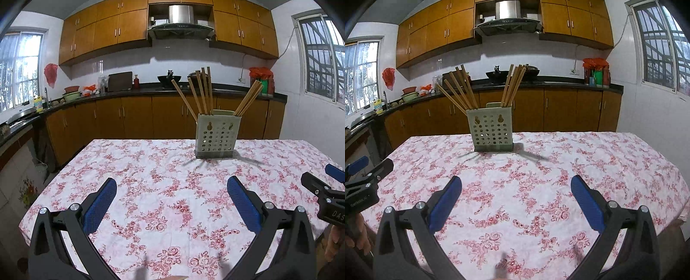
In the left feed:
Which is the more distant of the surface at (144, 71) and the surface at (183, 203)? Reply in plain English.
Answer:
Of the surface at (144, 71) and the surface at (183, 203), the more distant from the viewpoint is the surface at (144, 71).
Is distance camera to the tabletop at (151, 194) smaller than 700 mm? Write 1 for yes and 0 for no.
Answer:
1
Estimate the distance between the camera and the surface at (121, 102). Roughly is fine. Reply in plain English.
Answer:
Judging by eye, the surface at (121, 102) is 1479 mm from the camera.
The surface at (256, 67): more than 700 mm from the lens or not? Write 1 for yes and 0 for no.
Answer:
1
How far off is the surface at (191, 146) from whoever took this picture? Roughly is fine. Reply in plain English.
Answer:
Judging by eye, the surface at (191, 146) is 491 mm from the camera.
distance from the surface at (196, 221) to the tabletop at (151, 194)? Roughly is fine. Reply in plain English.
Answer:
The Euclidean distance from the surface at (196, 221) to the tabletop at (151, 194) measures 118 mm.
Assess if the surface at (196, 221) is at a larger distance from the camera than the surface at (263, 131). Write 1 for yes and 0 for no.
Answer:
0
